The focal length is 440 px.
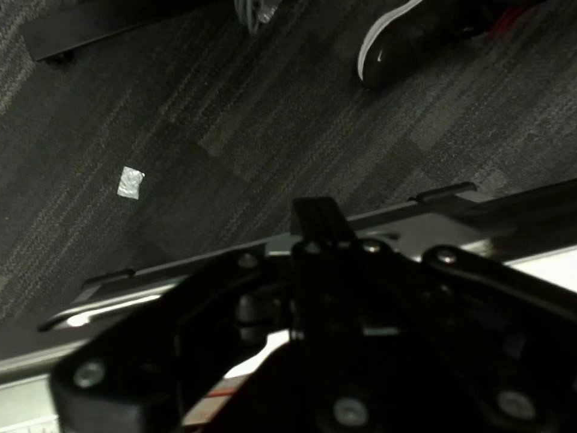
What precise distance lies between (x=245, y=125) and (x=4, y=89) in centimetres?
53.5

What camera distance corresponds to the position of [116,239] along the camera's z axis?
98.1 centimetres

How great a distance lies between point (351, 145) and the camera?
0.966 metres

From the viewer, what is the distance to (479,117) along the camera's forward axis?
0.966 m

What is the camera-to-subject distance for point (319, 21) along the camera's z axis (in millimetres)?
922

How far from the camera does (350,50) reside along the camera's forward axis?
93.1 cm

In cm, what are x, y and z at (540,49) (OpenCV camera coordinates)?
(50.9, -33.9, 94.2)

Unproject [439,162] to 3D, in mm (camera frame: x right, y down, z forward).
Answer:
(322, -117, 978)

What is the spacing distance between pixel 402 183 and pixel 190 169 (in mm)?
464

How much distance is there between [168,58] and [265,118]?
0.244 meters

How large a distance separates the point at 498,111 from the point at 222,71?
58.8cm

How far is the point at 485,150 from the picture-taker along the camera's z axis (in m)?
0.978

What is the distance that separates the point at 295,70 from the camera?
93.4cm

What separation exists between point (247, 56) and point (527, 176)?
0.653 metres

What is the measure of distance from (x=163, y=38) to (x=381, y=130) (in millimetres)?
505

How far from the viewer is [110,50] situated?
918 millimetres

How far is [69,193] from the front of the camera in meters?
0.962

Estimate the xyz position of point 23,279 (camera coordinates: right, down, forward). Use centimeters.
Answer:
(-62.1, 14.9, 99.0)
